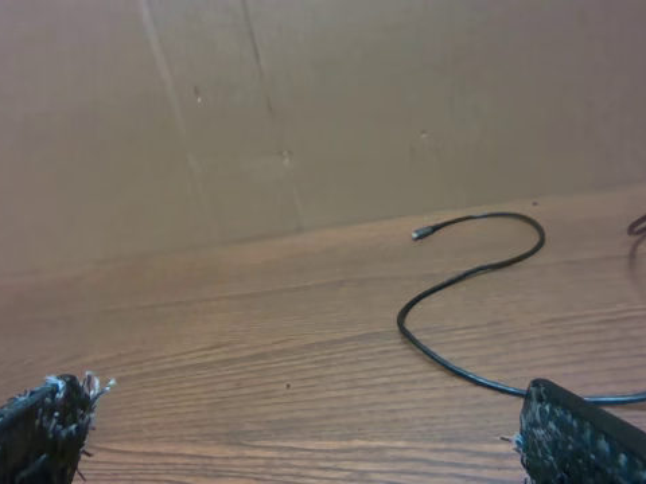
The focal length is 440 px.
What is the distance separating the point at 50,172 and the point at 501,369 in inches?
27.88

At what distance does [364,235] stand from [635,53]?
1.240ft

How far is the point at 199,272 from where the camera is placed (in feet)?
2.027

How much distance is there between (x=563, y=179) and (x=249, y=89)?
0.430 meters

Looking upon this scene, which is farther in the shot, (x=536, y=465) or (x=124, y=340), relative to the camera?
(x=124, y=340)

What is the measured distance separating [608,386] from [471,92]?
0.376m

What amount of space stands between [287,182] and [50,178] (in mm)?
396

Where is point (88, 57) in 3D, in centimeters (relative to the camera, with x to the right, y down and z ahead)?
(-33.0, -26.0, 59.8)

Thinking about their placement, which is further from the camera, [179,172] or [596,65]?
[179,172]

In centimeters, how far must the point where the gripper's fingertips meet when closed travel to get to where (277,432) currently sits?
26.0

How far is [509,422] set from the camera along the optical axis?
292 millimetres

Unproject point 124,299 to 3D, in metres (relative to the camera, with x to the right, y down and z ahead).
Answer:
(-0.273, 0.079, 0.592)

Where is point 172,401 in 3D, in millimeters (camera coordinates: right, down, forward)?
(-134, 142, 385)

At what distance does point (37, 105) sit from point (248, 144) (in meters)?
0.334

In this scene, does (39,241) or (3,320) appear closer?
(3,320)

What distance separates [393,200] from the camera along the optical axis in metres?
0.623

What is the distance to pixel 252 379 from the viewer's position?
0.388 meters

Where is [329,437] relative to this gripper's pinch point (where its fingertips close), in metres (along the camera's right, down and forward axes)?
(0.007, 0.106, 0.218)

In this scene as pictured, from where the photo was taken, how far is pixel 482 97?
1.791 ft

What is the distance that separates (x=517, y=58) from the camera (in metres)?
0.521

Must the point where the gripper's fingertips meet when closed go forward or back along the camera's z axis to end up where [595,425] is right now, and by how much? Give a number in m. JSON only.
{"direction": "back", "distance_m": 0.020}

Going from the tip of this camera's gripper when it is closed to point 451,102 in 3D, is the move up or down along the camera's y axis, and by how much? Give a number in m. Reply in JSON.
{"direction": "up", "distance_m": 0.210}

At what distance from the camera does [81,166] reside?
67.5cm

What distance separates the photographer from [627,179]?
56.1cm

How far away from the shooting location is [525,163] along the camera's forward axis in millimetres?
572

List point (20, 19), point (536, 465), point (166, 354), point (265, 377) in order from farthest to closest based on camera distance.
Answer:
point (20, 19) → point (166, 354) → point (265, 377) → point (536, 465)

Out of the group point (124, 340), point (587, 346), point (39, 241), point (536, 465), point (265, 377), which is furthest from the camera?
point (39, 241)
